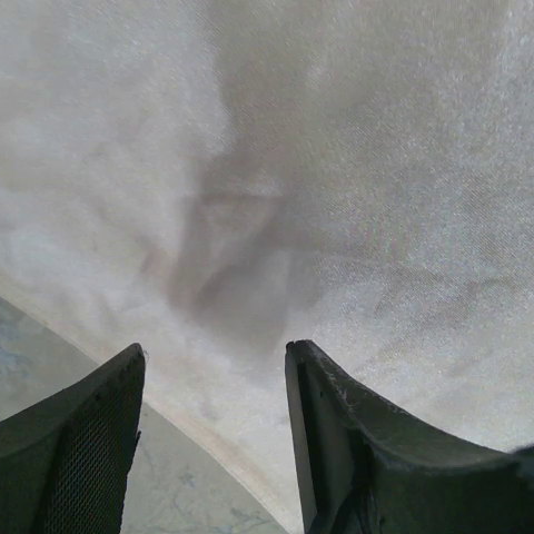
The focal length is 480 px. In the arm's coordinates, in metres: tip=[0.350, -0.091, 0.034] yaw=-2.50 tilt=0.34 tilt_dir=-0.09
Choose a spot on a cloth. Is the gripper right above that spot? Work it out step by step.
Cloth: at (388, 178)
Spot straight below the gripper: (242, 305)
Error right in the image ≈ 0.040 m
Error up in the image ≈ 0.052 m
Image right, in the arm's axes = (cos(yaw), sin(yaw)) = (cos(-2.50), sin(-2.50)) = (-0.801, -0.598)
Image up, in the arm's axes = (-sin(yaw), cos(yaw)) = (0.598, -0.801)
Move = error right × image right + error up × image up = 0.040 × (-0.801, -0.598) + 0.052 × (0.598, -0.801) = (-0.001, -0.066) m
Target = tip + move = (0.350, -0.091) + (-0.001, -0.066) = (0.349, -0.157) m
Length of the move = √((-0.001)² + (-0.066)²) = 0.066 m
Lined up (within 0.02 m)? 0.066 ≥ 0.02, so no
